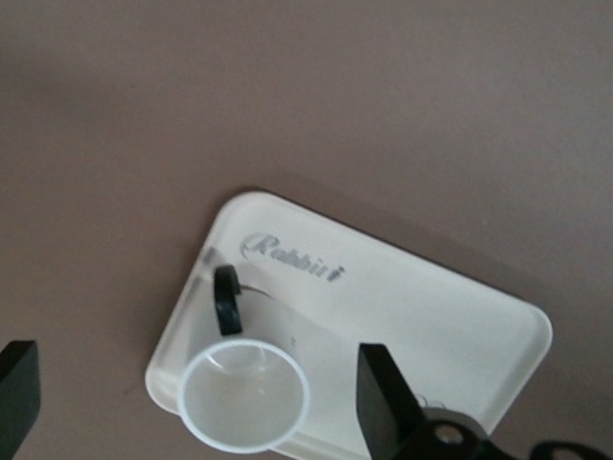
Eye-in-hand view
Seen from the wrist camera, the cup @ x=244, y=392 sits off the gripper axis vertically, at 0.16 m down.
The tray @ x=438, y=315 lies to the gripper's right.
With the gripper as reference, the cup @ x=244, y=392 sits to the right.
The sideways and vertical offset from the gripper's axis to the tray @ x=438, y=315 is 0.19 m right and 0.09 m down.
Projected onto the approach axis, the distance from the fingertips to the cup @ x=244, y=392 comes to 0.29 m.
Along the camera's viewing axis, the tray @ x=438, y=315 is 0.46 m out.
